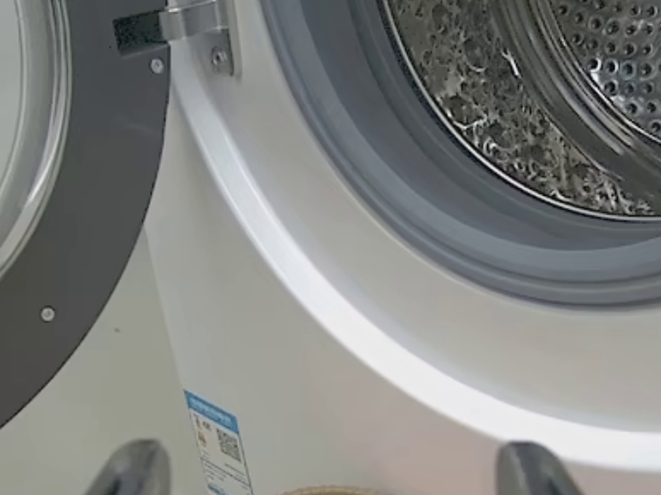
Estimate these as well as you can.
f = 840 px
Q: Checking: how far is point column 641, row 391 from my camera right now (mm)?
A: That's 393 mm.
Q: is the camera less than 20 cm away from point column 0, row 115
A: No
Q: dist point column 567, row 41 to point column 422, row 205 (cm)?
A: The distance is about 42.9 cm.
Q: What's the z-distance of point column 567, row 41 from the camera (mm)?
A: Roughly 810 mm.
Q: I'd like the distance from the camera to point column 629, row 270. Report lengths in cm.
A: It's about 37.8 cm away.
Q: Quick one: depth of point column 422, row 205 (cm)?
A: Estimated at 44.6 cm.
